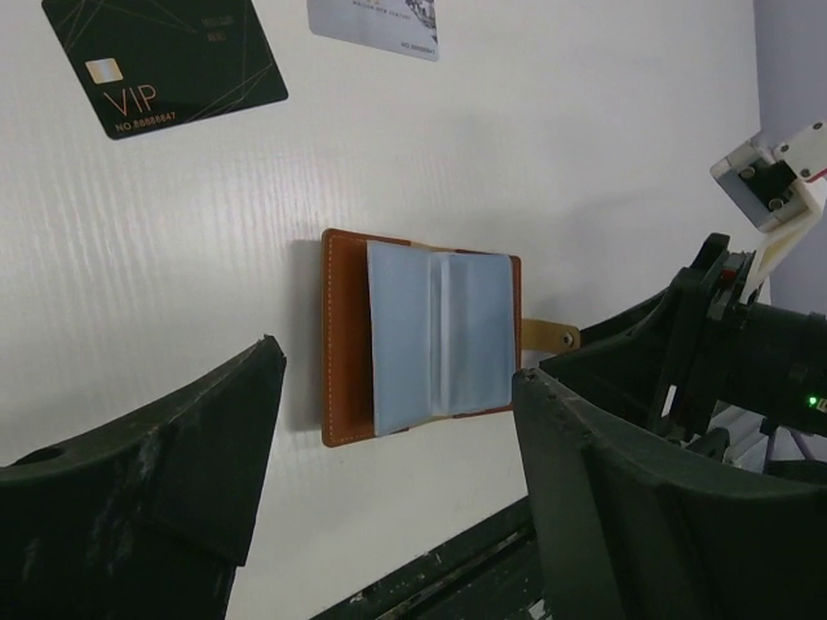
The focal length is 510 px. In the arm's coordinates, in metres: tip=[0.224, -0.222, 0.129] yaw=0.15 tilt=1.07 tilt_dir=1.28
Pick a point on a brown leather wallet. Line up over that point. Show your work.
Brown leather wallet: at (345, 296)
Going straight down, the gripper lands at: (255, 363)
Offset right in the picture ≈ 0.036 m
Offset up in the picture ≈ 0.032 m
Picture right, in the arm's axes = (cos(yaw), sin(yaw)) = (cos(0.15), sin(0.15)) = (0.989, 0.149)
Picture up, in the arm's axes = (-sin(yaw), cos(yaw)) = (-0.149, 0.989)
Move = offset right * picture right + offset up * picture up = 0.036 * (0.989, 0.149) + 0.032 * (-0.149, 0.989) = (0.031, 0.037) m
New position = tip + move = (0.224, -0.222) + (0.031, 0.037) = (0.255, -0.185) m
Length of the move = sqrt(0.031^2 + 0.037^2) = 0.048 m
Lined up before the move (within 0.02 m)? 0.048 >= 0.02, so no
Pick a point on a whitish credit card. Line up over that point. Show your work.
Whitish credit card: at (401, 26)
Going straight down, the gripper lands at: (255, 363)
Offset right in the picture ≈ 0.080 m
Offset up in the picture ≈ 0.191 m
Picture right, in the arm's axes = (cos(yaw), sin(yaw)) = (cos(0.15), sin(0.15)) = (0.989, 0.149)
Picture up, in the arm's axes = (-sin(yaw), cos(yaw)) = (-0.149, 0.989)
Move = offset right * picture right + offset up * picture up = 0.080 * (0.989, 0.149) + 0.191 * (-0.149, 0.989) = (0.051, 0.201) m
New position = tip + move = (0.224, -0.222) + (0.051, 0.201) = (0.275, -0.021) m
Length of the move = sqrt(0.051^2 + 0.201^2) = 0.207 m
Lined up before the move (within 0.02 m)? 0.207 >= 0.02, so no
